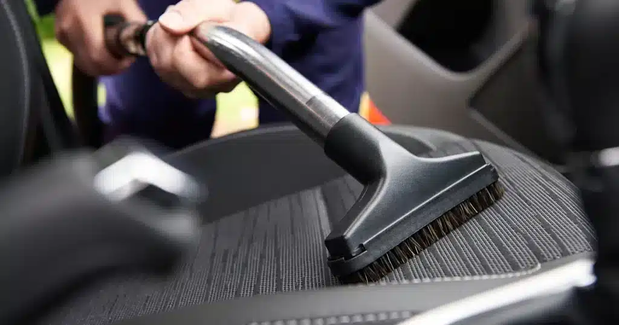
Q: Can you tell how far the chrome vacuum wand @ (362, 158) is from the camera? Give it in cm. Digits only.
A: 61.1
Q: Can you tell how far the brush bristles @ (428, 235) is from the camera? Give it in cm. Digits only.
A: 57.3
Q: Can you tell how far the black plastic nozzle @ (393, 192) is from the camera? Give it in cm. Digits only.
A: 57.8
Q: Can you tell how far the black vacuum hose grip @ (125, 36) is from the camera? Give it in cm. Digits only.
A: 91.5
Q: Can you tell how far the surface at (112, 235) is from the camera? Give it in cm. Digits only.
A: 38.1
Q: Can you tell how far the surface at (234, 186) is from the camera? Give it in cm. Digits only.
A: 82.5
